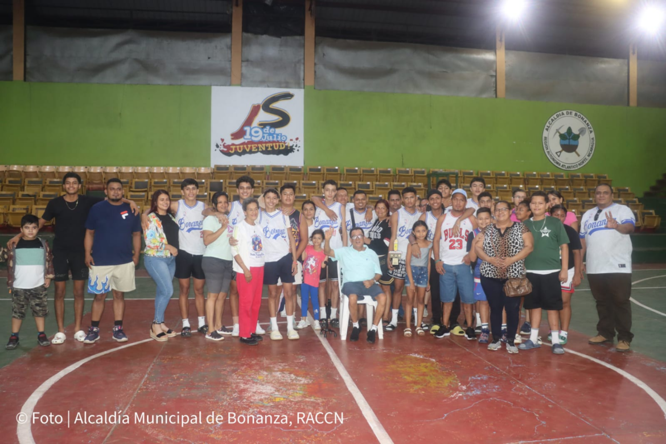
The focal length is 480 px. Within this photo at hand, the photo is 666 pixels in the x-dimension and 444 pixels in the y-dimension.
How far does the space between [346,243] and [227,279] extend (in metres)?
1.78

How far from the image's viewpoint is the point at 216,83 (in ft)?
57.1

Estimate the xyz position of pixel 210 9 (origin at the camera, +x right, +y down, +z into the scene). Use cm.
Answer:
(-447, -775, 1752)

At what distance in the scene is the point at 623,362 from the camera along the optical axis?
5203 mm

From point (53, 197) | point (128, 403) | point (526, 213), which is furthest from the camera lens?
point (53, 197)

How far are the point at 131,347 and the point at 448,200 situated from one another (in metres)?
4.80

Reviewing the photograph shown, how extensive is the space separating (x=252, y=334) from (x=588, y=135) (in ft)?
60.7

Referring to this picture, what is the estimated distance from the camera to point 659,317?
7449mm

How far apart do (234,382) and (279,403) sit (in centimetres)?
67

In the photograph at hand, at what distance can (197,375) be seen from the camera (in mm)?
4648

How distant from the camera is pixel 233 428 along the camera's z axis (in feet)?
11.5

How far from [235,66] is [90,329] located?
13427mm

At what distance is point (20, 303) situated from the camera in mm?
5520

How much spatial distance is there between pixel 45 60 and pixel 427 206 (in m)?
16.0

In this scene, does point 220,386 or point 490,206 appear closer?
point 220,386

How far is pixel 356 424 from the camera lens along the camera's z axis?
3598mm

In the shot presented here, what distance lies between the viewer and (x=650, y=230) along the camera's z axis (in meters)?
16.7

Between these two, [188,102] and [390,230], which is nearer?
[390,230]

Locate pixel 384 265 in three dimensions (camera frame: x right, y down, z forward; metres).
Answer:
(0.71, 0.60, 6.61)

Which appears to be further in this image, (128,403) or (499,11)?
(499,11)

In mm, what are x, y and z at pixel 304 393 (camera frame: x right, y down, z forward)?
(-251, 1496, 4188)

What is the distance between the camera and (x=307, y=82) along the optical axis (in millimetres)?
17766

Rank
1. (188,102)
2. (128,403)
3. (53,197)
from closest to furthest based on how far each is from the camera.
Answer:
1. (128,403)
2. (53,197)
3. (188,102)
